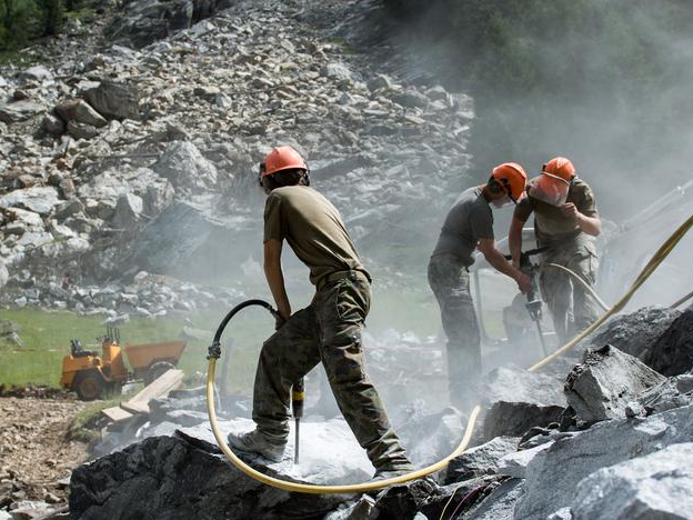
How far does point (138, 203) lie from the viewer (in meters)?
30.2

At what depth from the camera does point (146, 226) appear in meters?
28.7

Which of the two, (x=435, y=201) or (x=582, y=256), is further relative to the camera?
(x=435, y=201)

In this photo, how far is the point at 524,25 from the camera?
126ft

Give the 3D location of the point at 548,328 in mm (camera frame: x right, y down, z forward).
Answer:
(1977, 676, 9116)

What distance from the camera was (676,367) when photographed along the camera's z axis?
5716 millimetres

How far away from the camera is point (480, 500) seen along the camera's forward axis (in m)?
3.98

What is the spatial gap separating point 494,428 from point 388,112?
37.8 m

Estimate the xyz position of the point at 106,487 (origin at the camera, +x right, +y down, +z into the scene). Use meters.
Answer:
(-1.35, 1.27, 5.09)

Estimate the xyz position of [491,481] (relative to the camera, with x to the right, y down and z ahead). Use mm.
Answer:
(644, 990, 4104)

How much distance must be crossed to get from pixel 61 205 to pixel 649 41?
2217 centimetres

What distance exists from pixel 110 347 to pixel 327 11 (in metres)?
55.2

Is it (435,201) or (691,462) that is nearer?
(691,462)

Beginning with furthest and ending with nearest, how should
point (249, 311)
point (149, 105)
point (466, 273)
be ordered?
point (149, 105), point (249, 311), point (466, 273)

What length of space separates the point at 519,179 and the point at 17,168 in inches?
1380

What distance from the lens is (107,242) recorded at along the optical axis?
93.9 feet

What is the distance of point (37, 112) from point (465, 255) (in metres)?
46.0

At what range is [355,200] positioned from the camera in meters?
32.6

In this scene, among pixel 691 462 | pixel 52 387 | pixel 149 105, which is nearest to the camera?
pixel 691 462

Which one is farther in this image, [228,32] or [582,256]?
[228,32]

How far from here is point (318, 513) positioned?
15.6 ft

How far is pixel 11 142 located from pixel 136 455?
41589 mm

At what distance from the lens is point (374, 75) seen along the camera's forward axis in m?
52.4
